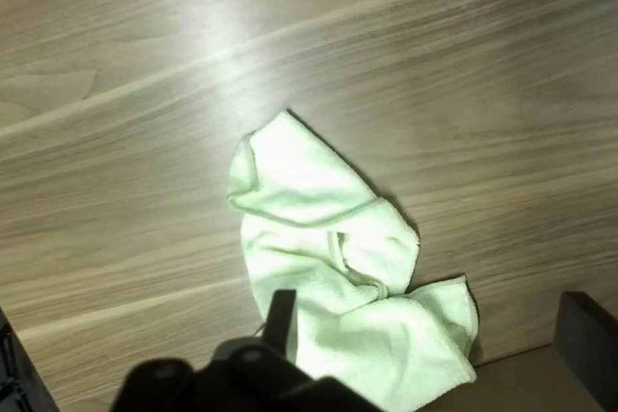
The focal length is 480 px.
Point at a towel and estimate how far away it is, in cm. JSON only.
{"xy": [330, 243], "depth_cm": 37.0}
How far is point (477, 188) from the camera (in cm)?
38.2
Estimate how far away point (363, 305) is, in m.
0.381
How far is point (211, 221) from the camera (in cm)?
40.6
